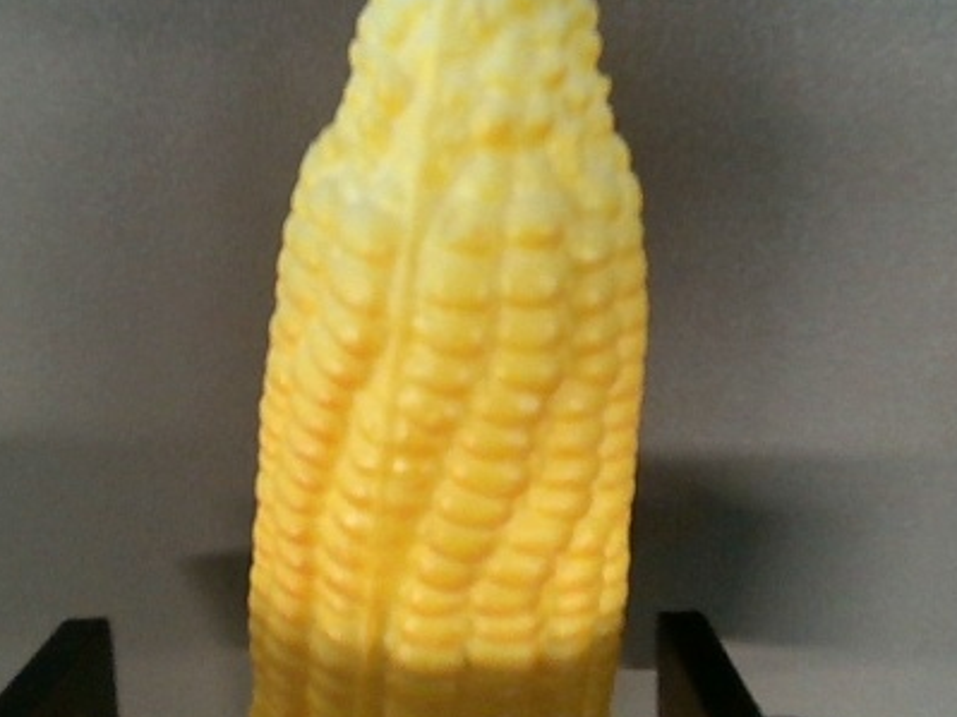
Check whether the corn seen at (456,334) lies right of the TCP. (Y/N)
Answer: Y
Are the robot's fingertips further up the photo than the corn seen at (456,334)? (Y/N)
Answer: N
